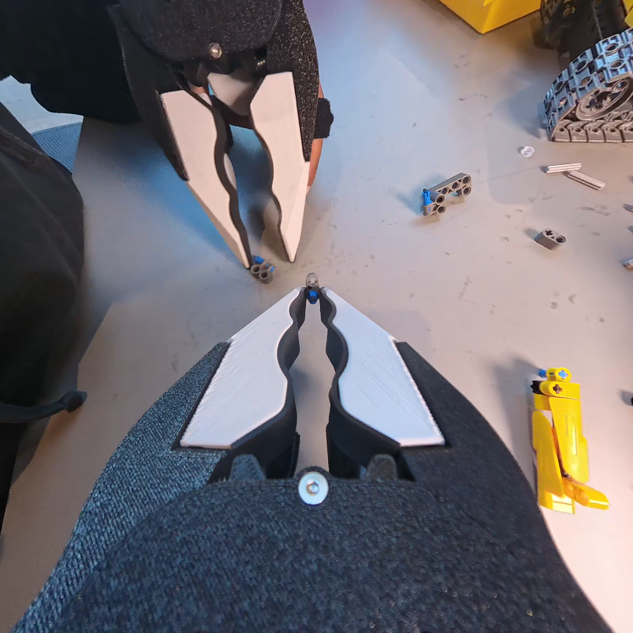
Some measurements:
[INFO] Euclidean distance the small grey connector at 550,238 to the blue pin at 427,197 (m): 0.085
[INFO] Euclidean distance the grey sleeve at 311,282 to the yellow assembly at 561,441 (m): 0.149
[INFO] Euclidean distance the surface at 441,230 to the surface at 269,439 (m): 0.191
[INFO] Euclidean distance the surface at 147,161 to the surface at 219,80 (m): 0.140
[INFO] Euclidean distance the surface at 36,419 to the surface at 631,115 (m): 0.464
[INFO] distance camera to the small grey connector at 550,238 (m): 0.178
